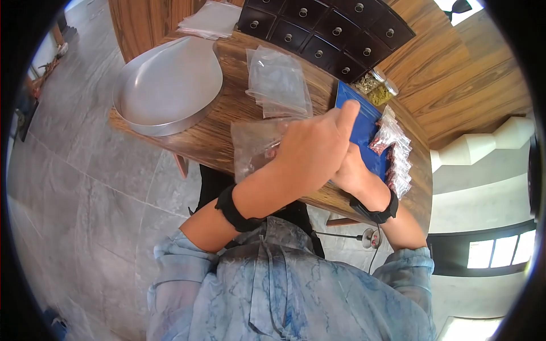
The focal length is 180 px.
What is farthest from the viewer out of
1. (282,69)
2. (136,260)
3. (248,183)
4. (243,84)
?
(136,260)

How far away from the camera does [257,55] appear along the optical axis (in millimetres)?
355

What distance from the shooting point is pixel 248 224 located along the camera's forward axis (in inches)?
8.40

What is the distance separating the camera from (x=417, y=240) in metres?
0.245

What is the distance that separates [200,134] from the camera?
0.989 ft

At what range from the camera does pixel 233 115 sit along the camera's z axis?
0.328 meters

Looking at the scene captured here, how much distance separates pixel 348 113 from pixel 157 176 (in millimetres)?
1068

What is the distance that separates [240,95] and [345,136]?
0.852ft

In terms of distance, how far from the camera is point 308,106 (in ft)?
1.240

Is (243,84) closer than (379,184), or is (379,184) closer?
(379,184)

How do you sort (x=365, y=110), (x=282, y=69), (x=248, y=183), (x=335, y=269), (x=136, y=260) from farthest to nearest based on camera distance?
(x=136, y=260) → (x=365, y=110) → (x=282, y=69) → (x=335, y=269) → (x=248, y=183)

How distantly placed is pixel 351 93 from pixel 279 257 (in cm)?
46.9

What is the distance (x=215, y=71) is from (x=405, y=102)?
35.75 inches

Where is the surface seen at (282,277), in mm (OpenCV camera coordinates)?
(11, 135, 207)

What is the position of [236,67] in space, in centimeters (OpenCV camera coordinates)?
(-9.0, -25.9, 34.8)

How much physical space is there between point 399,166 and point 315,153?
1.284ft

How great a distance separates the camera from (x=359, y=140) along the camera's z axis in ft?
1.576

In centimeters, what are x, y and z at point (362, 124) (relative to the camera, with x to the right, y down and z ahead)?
(26.4, -15.9, 46.2)

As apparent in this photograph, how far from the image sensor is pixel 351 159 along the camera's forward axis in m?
0.227

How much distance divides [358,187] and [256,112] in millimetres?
246

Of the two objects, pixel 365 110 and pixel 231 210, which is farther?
pixel 365 110

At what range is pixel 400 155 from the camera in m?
0.414

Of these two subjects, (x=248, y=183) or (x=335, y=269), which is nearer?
(x=248, y=183)
